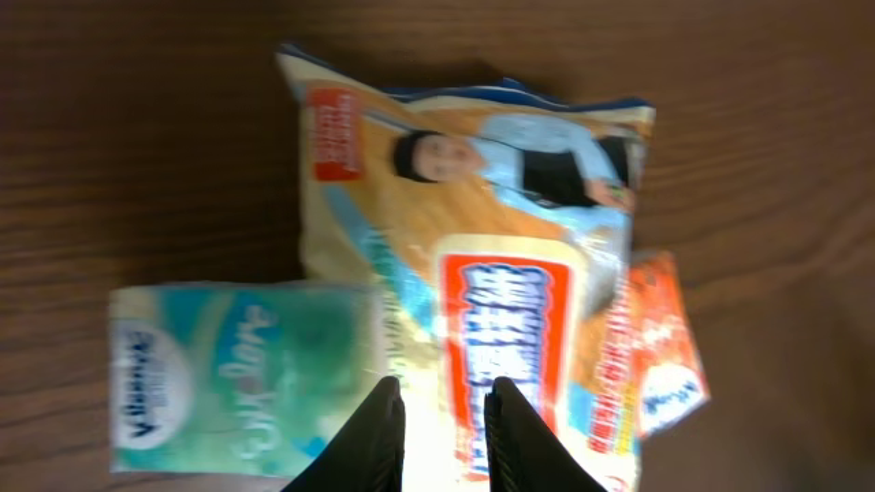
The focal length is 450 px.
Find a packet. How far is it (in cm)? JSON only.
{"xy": [469, 182], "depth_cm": 13.3}
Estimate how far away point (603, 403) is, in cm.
15.7
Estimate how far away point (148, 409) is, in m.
0.121
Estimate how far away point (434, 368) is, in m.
0.151
